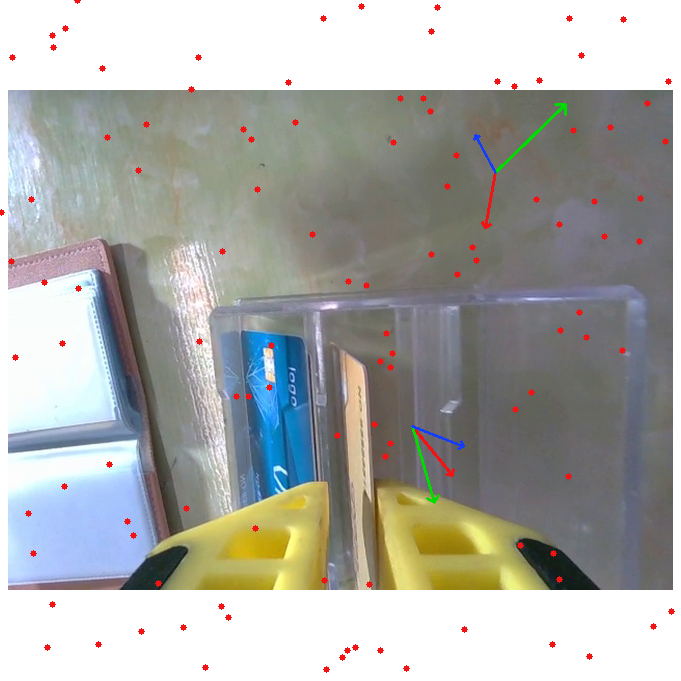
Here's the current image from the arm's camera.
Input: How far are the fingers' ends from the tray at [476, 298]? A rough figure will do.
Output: About 8 centimetres straight-line.
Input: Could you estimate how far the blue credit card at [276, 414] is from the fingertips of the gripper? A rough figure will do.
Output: It's 5 centimetres.
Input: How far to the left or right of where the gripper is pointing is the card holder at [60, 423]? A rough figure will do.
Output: It comes to 12 centimetres to the left.
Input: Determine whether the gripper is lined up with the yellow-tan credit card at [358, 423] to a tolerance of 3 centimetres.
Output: yes
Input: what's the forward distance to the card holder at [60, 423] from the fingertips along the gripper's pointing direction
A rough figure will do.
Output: 7 centimetres or so.
